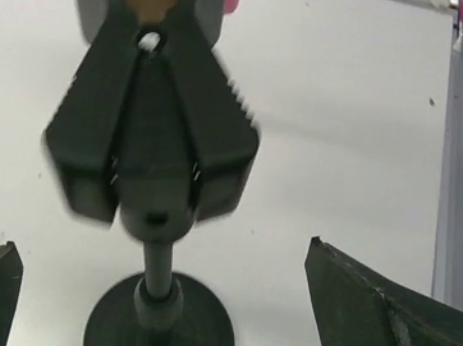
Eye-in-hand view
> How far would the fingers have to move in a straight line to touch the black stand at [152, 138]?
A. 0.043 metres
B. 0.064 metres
B. 0.064 metres
